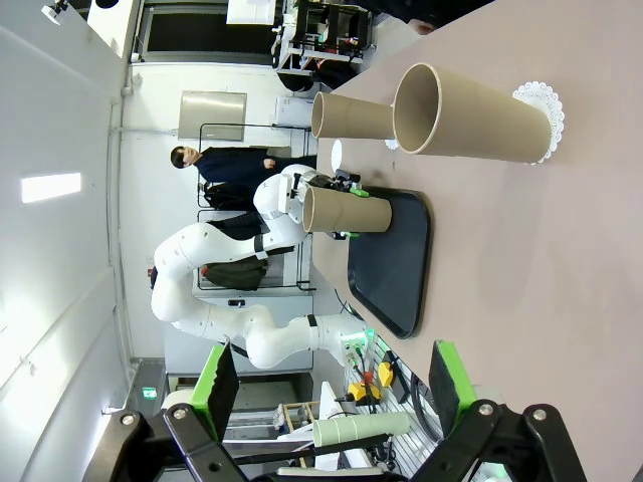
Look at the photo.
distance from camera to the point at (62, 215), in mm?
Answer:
2544 mm
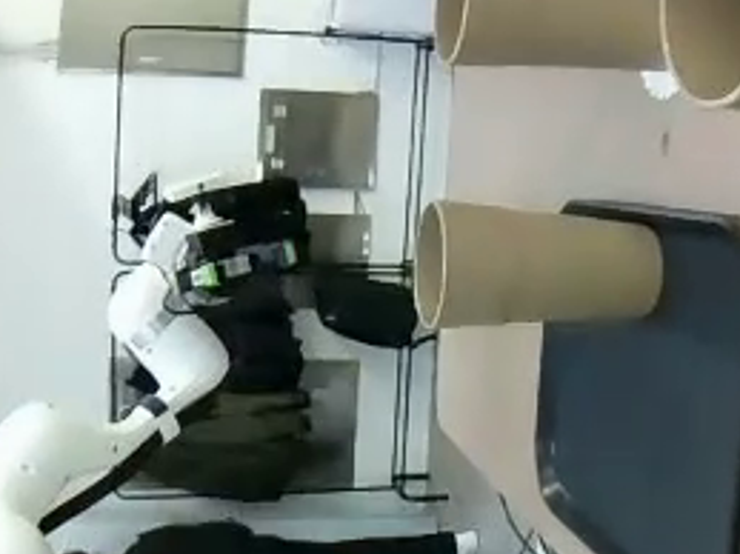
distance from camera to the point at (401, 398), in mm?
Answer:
4782 mm
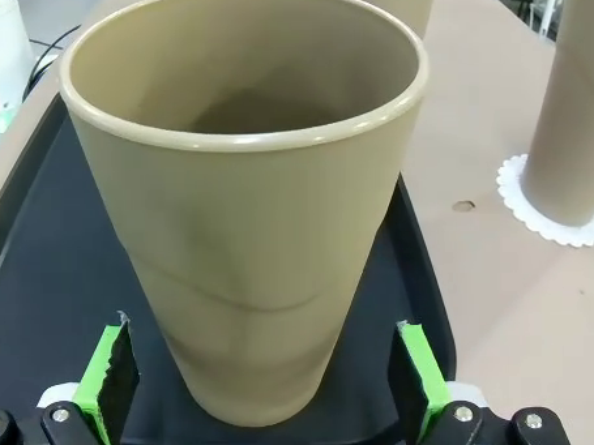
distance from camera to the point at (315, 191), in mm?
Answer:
85 mm
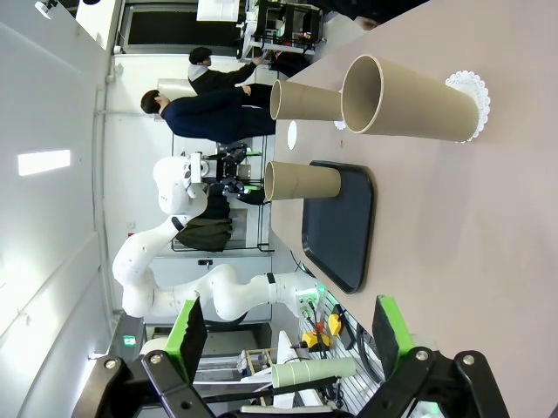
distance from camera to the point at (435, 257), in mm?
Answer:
406 mm
